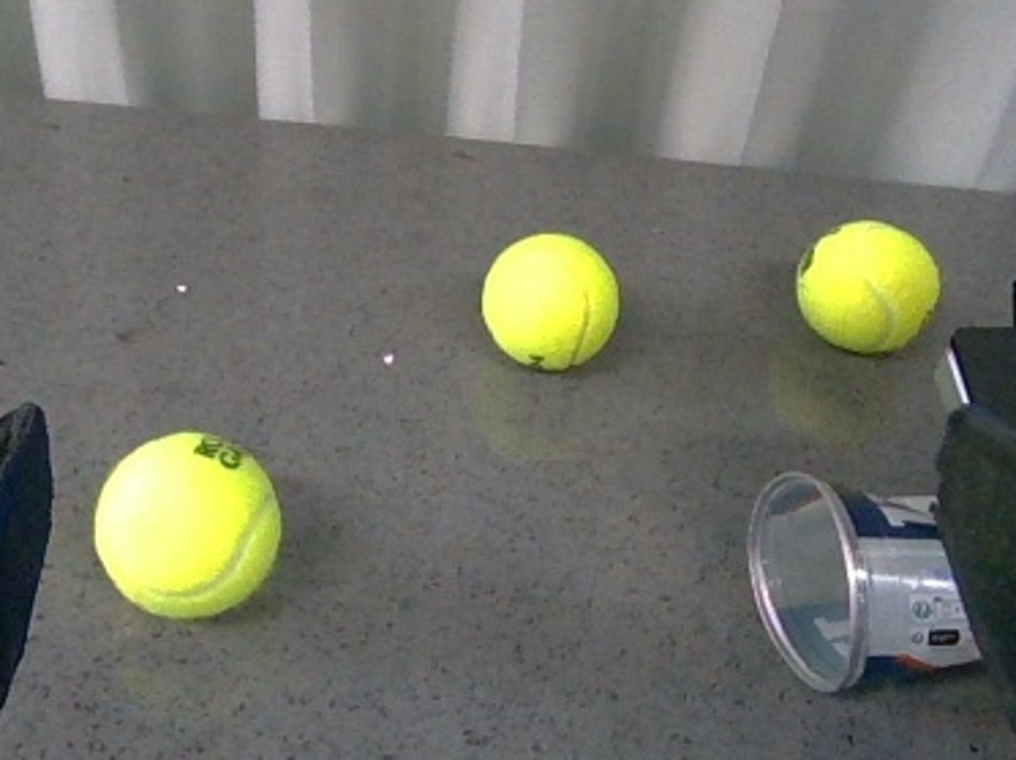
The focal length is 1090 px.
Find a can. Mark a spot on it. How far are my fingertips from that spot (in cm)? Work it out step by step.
Where the fingertips would meet: pixel (481, 455), depth ≈ 10.2 cm
Can: pixel (851, 565), depth ≈ 37.1 cm
Ahead = object depth - fingertip depth = 37.1 - 10.2 = 26.9 cm
Right of the fingertips ≈ 15.1 cm
Down from the fingertips ≈ 9.5 cm
Straight-line distance = √(ahead² + right² + down²) = √(26.9² + 15.1² + 9.5²) = 32.3 cm
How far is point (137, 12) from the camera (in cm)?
74.3
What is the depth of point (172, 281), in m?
0.59
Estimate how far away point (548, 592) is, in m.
0.43
